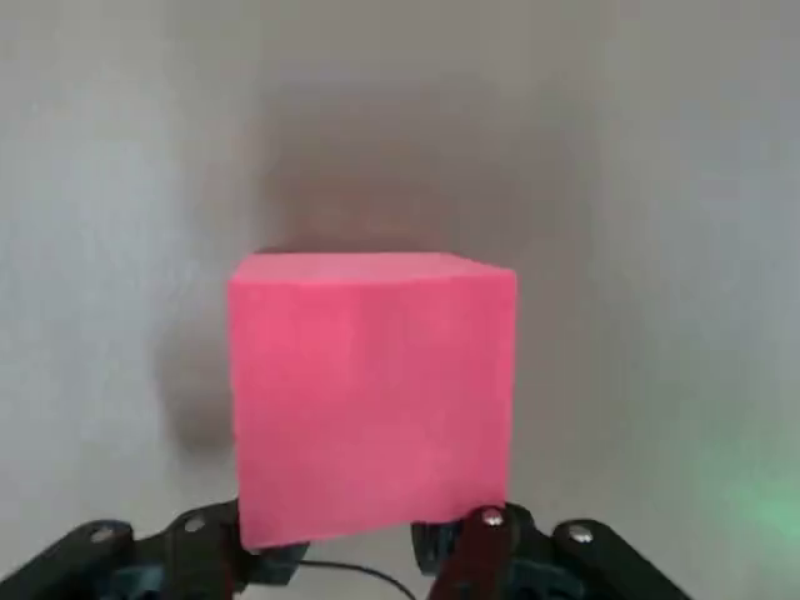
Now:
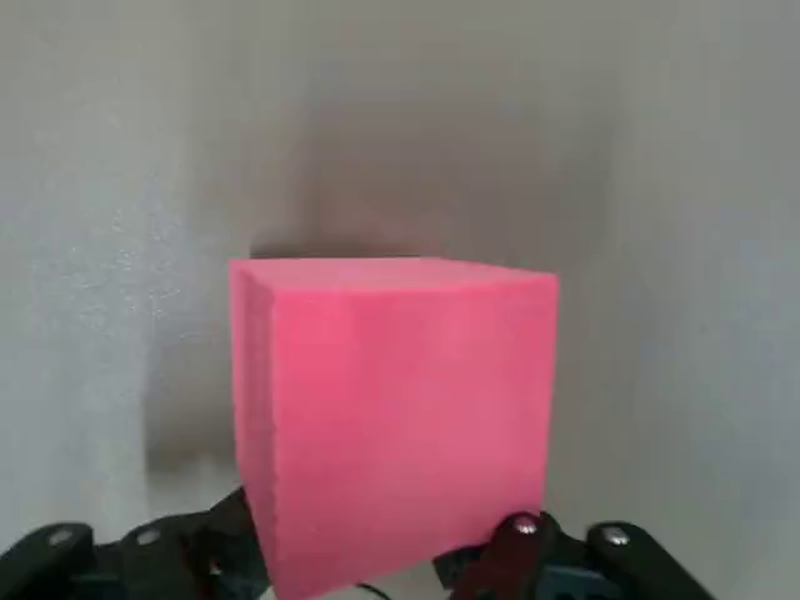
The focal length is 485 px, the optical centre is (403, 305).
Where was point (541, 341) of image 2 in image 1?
moved
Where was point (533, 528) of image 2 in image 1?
on the gripper
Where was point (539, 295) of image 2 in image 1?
moved
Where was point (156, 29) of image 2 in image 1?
out of view
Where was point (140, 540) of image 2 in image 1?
on the gripper
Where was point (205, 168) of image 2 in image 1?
out of view
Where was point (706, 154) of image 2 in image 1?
out of view
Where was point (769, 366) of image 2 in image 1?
out of view
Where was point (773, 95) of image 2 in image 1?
out of view
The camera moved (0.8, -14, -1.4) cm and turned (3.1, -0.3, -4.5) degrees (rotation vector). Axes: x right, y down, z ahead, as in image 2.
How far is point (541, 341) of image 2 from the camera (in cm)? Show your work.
Match in image 1: it moved, so can't triangulate
Depth ≈ 10.3 cm
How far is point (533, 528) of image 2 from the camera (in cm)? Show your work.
Match in image 1: it moves with the camera, so can't triangulate
Depth ≈ 10.2 cm
